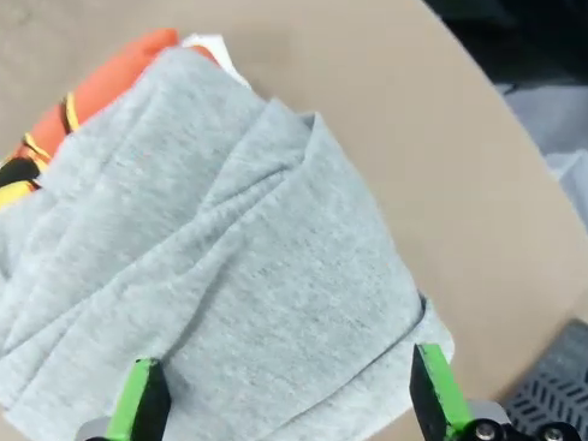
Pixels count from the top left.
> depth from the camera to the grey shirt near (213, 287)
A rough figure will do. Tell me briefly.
The grey shirt near (213, 287) sits about 13 cm away.
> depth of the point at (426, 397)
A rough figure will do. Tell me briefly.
The point at (426, 397) sits about 11 cm away.
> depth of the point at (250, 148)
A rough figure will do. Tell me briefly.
The point at (250, 148) sits about 14 cm away.
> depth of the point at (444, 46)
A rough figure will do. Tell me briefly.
The point at (444, 46) sits about 27 cm away.
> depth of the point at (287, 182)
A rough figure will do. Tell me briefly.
The point at (287, 182) sits about 14 cm away.
